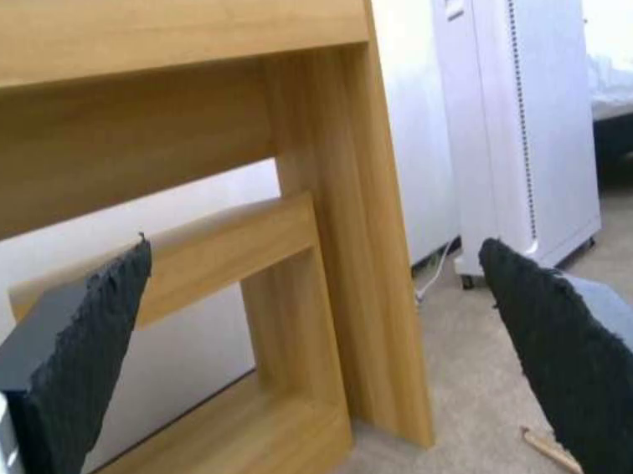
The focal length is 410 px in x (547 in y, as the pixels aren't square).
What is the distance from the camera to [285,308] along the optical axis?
105.5cm

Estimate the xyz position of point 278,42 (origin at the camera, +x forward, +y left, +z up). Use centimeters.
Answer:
(70.1, 6.7, 25.0)

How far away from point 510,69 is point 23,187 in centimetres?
140.8

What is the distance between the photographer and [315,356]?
1.000 m

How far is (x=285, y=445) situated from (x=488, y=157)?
1.090m

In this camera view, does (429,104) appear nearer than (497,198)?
No

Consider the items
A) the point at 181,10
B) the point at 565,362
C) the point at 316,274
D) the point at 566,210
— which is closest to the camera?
the point at 565,362

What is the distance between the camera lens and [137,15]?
54.6 centimetres

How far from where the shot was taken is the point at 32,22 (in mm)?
462

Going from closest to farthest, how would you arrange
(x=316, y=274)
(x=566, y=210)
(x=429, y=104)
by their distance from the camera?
(x=316, y=274) → (x=566, y=210) → (x=429, y=104)

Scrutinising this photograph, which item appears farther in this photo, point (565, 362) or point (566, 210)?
point (566, 210)

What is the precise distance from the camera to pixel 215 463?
879 mm

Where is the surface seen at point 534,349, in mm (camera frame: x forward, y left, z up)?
(105, -54, -21)

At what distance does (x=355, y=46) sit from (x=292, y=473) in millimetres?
693

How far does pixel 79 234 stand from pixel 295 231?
1.956ft

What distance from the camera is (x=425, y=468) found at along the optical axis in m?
0.876

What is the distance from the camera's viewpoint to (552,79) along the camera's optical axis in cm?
154.3

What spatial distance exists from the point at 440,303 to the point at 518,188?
0.432m

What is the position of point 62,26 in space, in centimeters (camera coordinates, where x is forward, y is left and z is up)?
(48.3, 31.4, 19.6)

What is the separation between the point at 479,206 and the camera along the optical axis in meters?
1.592

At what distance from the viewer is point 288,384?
111.6 cm

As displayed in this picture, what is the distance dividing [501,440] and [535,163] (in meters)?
0.864

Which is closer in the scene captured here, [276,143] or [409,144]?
[276,143]
